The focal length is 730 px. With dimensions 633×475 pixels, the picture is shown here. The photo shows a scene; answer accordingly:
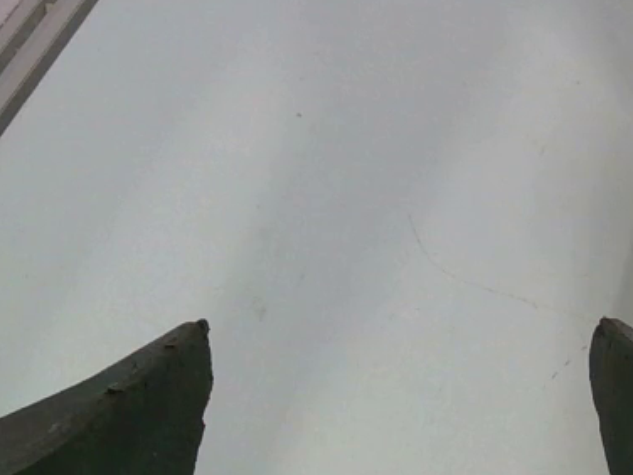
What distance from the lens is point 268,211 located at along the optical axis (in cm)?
42.5

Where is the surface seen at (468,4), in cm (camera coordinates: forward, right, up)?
(50.5, 10.9, 16.5)

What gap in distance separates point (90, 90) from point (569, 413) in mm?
336

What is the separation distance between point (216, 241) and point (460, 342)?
14.9 cm

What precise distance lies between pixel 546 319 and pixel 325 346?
13.4cm

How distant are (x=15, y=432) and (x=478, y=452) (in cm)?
33.0

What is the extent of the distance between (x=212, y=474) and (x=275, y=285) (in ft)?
0.342

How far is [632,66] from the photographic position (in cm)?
50.2

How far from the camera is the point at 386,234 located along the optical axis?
1.405 ft

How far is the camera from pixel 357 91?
46.4 cm

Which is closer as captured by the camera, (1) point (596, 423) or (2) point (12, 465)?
(2) point (12, 465)

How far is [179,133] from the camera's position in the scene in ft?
1.439

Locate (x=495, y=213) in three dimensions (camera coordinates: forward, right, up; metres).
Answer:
(0.443, 0.113, 0.015)

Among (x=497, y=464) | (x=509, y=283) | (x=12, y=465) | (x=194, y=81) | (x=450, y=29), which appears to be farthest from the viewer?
(x=450, y=29)

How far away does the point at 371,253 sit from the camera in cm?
42.3

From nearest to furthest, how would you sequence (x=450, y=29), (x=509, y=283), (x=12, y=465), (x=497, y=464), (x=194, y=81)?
1. (x=12, y=465)
2. (x=497, y=464)
3. (x=509, y=283)
4. (x=194, y=81)
5. (x=450, y=29)

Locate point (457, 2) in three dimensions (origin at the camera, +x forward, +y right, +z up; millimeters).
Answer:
(504, 100, 166)

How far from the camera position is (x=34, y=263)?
1.310 ft

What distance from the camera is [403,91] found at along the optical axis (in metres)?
0.468

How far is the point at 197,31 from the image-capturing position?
0.468 meters

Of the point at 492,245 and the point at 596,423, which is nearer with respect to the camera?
the point at 596,423

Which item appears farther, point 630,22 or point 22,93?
point 630,22

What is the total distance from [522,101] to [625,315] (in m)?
0.158
